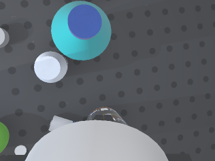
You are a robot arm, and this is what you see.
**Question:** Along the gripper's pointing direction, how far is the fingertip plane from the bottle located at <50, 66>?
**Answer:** about 4.1 in

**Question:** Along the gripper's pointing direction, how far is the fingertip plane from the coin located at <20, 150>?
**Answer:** about 5.4 in

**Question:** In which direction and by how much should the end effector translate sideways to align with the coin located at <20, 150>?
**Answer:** left 6.0 in

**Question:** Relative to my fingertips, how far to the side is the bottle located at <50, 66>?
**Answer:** left 2.9 in

